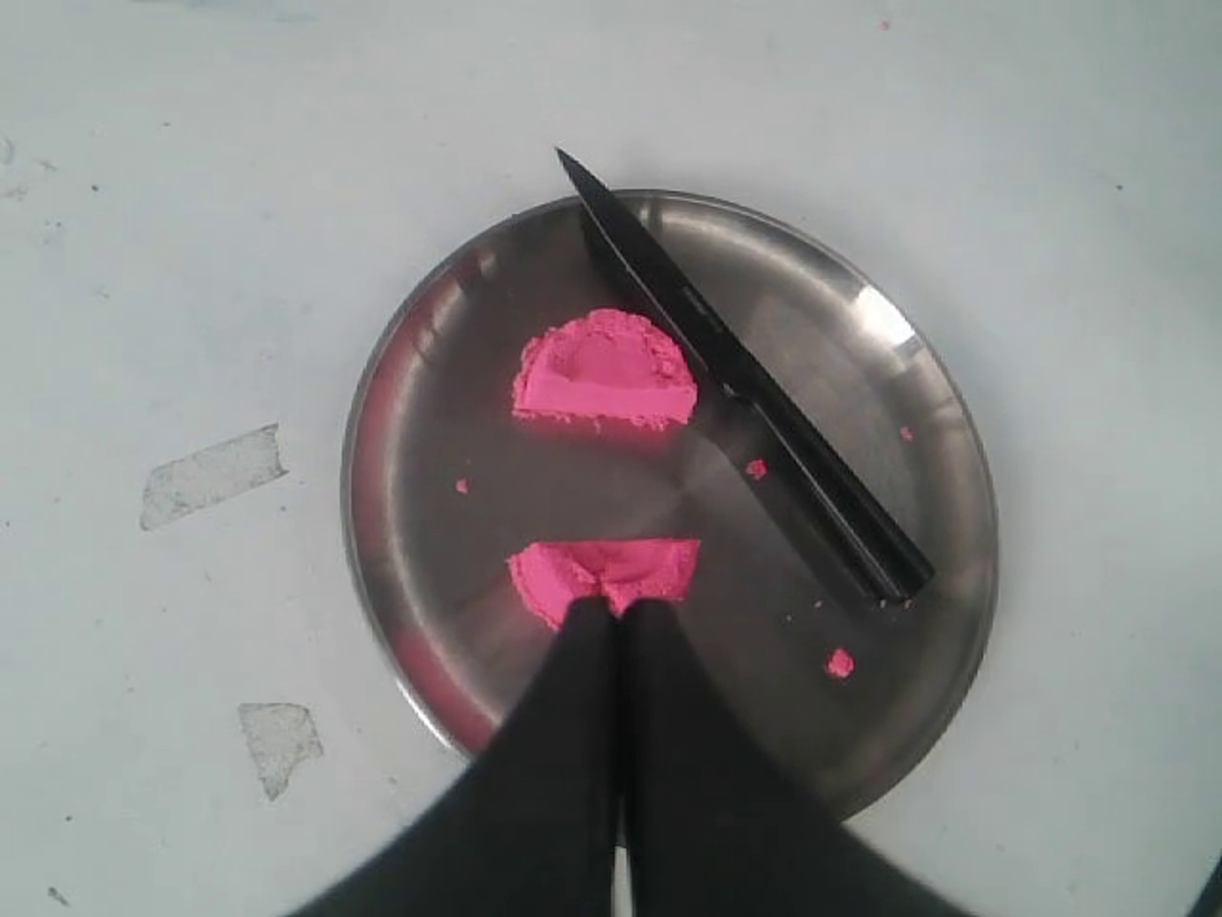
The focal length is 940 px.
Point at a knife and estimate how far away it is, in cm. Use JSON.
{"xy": [884, 562], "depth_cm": 37.4}
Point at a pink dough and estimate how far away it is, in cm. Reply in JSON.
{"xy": [554, 574], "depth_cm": 32.4}
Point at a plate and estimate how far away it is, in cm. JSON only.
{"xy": [451, 482], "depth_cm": 35.5}
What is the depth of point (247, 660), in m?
0.318
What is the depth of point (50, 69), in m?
0.380
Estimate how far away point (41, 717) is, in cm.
29.9
